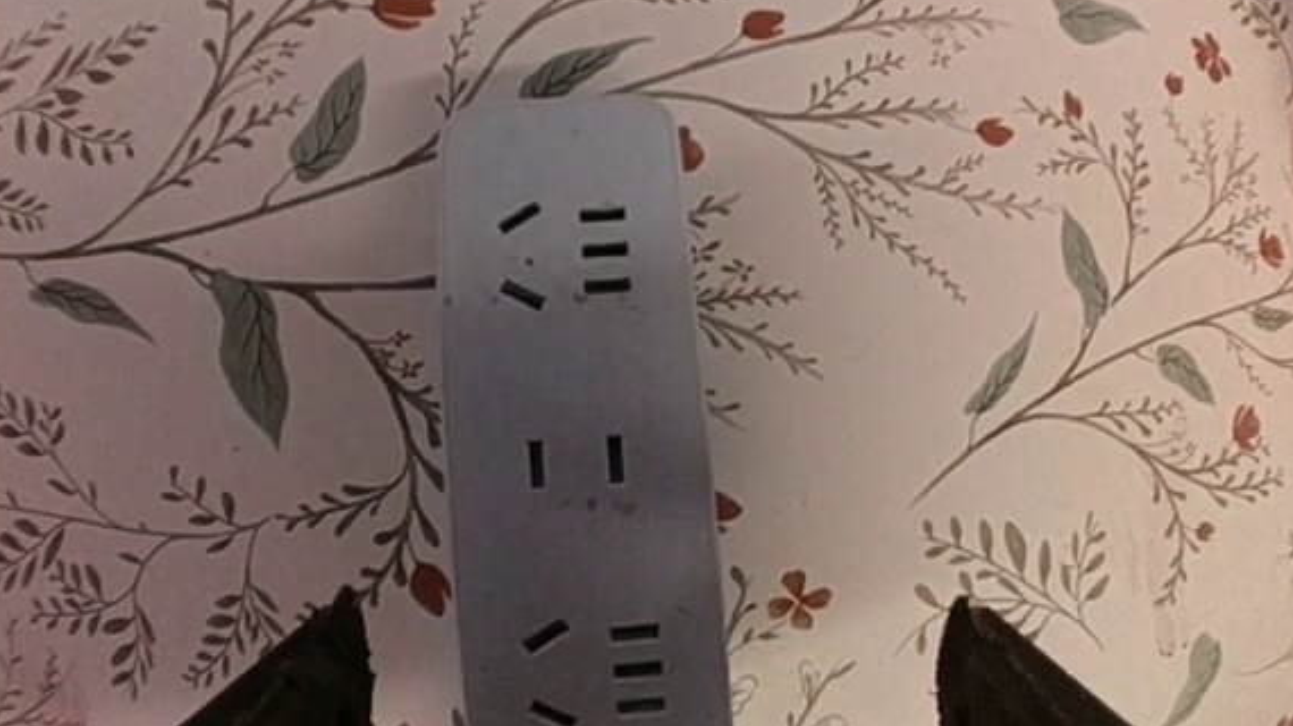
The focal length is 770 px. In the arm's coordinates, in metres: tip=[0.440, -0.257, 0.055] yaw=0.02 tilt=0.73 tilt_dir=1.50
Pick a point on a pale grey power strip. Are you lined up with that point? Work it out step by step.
Pale grey power strip: pixel (593, 609)
Spot straight below the gripper: (646, 628)
Error right in the picture ≈ -0.008 m
Error up in the picture ≈ 0.003 m
Picture right, in the arm's axes = (cos(yaw), sin(yaw)) = (cos(0.02), sin(0.02)) = (1.000, 0.020)
Picture up, in the arm's axes = (-sin(yaw), cos(yaw)) = (-0.020, 1.000)
Move = error right × picture right + error up × picture up = -0.008 × (1.000, 0.020) + 0.003 × (-0.020, 1.000) = (-0.008, 0.003) m
New position = tip + move = (0.440, -0.257) + (-0.008, 0.003) = (0.432, -0.254) m
Distance to move = √((-0.008)² + 0.003²) = 0.009 m
Lined up (within 0.02 m)? 0.009 < 0.02, so yes
